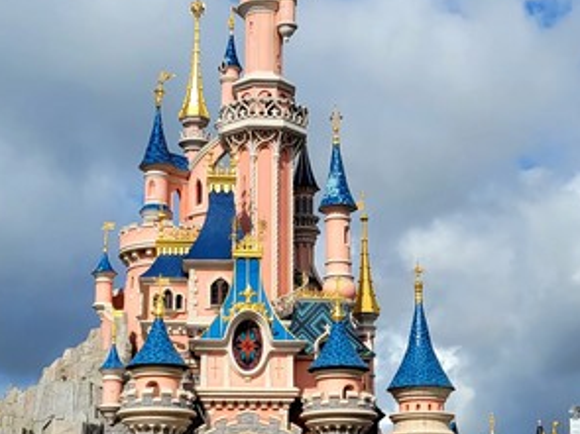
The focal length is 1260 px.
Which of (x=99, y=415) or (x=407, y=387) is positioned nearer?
(x=407, y=387)

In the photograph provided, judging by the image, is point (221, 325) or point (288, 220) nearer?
point (221, 325)

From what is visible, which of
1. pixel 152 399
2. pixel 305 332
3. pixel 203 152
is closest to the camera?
pixel 152 399

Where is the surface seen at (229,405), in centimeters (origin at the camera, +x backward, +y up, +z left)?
(-4444, -671, 217)

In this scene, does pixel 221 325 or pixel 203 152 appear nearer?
pixel 221 325

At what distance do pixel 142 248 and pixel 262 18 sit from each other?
12489mm

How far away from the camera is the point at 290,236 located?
2132 inches

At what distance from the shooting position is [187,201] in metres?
60.7

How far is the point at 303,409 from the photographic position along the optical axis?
43.0 m

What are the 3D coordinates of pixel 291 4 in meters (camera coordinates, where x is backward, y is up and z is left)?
(-58.33, 9.72, -0.07)

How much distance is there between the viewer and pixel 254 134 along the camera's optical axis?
5423 cm

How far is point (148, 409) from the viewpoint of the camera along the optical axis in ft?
135

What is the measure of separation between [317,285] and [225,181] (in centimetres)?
745

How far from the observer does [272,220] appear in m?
53.2

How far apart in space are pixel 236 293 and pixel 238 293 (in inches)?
3.1

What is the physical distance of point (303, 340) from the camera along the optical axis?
46.3 metres

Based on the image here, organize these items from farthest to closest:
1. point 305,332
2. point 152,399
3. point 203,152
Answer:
1. point 203,152
2. point 305,332
3. point 152,399

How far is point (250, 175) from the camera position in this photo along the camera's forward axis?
53923mm

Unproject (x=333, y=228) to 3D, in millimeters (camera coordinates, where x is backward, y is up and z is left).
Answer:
(-56907, -547, -1935)

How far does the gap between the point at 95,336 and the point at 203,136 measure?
39.0 ft

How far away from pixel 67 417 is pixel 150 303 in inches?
311

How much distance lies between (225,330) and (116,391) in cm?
735

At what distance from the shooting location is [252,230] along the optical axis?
52757 mm
